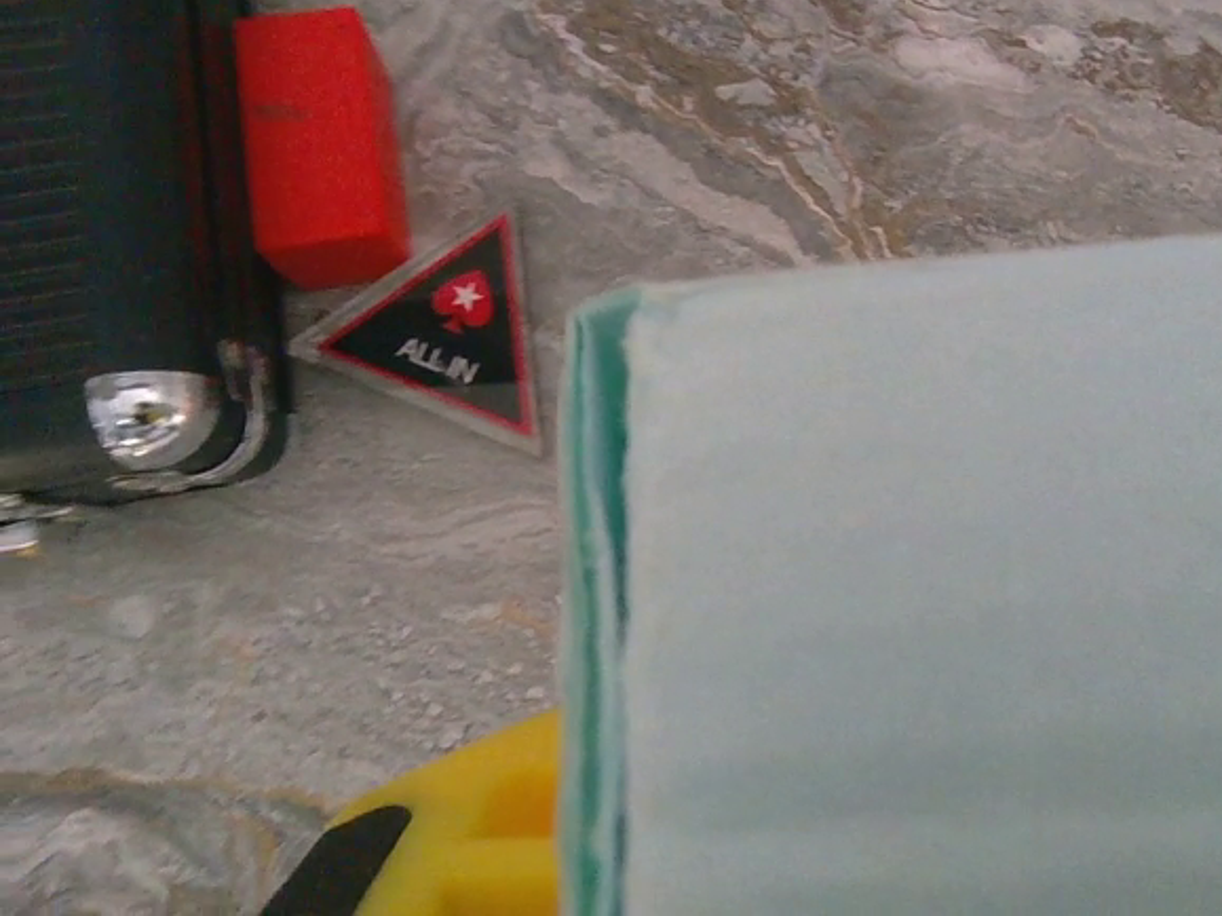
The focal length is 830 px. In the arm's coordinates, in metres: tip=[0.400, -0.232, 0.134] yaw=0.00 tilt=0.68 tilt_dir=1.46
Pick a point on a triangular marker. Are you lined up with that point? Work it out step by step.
Triangular marker: pixel (448, 326)
Where the gripper would land if it went straight down: (657, 656)
Error right in the image: about -0.054 m
Error up in the image: about 0.082 m
Image right, in the arm's axes = (cos(yaw), sin(yaw)) = (cos(0.00), sin(0.00)) = (1.000, 0.000)
Image up, in the arm's axes = (-sin(yaw), cos(yaw)) = (0.000, 1.000)
Move = error right * image right + error up * image up = -0.054 * (1.000, 0.000) + 0.082 * (0.000, 1.000) = (-0.054, 0.082) m
New position = tip + move = (0.400, -0.232) + (-0.054, 0.082) = (0.346, -0.150) m
Length of the move = sqrt((-0.054)^2 + 0.082^2) = 0.098 m
Lined up (within 0.02 m)? 0.098 >= 0.02, so no
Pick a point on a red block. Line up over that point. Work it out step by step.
Red block: pixel (321, 146)
Where the gripper would land if it went straight down: (657, 656)
Error right in the image: about -0.081 m
Error up in the image: about 0.117 m
Image right, in the arm's axes = (cos(yaw), sin(yaw)) = (cos(0.00), sin(0.00)) = (1.000, 0.000)
Image up, in the arm's axes = (-sin(yaw), cos(yaw)) = (0.000, 1.000)
Move = error right * image right + error up * image up = -0.081 * (1.000, 0.000) + 0.117 * (0.000, 1.000) = (-0.081, 0.117) m
New position = tip + move = (0.400, -0.232) + (-0.081, 0.117) = (0.319, -0.115) m
Length of the move = sqrt((-0.081)^2 + 0.117^2) = 0.142 m
Lined up to begin with (within 0.02 m)? 0.142 >= 0.02, so no
